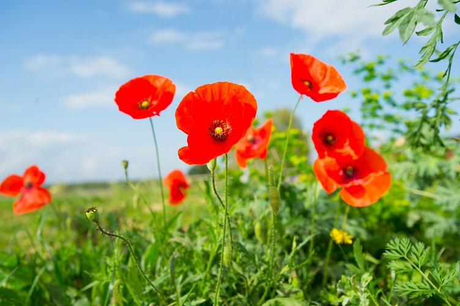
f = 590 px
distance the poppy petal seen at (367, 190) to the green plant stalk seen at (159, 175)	19.3 cm
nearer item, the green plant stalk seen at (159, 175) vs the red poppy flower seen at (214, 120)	the red poppy flower
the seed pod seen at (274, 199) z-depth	43.9 cm
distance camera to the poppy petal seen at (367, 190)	54.9 cm
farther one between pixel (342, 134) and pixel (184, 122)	pixel (342, 134)
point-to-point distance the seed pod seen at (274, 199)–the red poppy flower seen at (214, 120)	7.4 cm
